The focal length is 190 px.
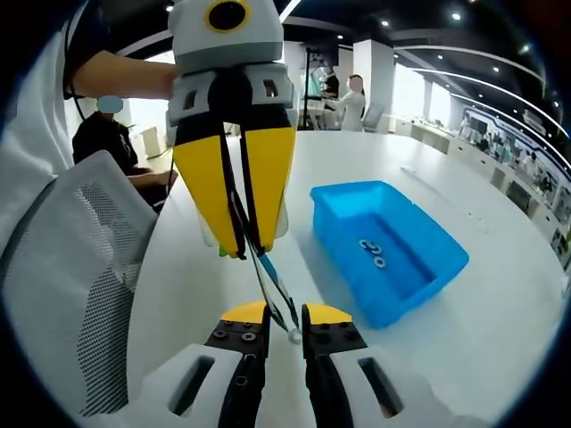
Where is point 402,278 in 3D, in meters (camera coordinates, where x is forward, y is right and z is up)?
(0.171, 0.126, -0.066)

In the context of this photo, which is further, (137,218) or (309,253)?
(137,218)

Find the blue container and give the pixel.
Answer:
(426,272)

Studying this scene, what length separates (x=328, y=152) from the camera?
20.33 inches

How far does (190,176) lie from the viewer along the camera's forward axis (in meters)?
0.069

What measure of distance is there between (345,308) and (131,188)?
13.24 inches

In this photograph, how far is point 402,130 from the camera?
243.0 cm

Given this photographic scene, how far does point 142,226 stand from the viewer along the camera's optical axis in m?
0.235

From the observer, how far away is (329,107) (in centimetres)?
200.7

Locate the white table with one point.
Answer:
(508, 339)

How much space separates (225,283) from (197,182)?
0.136 m

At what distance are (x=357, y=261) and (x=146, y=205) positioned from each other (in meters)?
0.316

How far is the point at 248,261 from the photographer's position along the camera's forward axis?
0.199 m

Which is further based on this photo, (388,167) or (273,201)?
(388,167)

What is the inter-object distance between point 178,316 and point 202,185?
0.471 ft

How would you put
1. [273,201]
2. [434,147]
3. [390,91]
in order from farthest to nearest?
[390,91]
[434,147]
[273,201]

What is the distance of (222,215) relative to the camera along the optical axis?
0.069 metres

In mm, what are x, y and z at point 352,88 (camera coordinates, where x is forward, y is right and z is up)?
(1590, 701, 1389)

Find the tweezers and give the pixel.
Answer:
(276, 279)

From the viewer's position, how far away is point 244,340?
0.067 metres
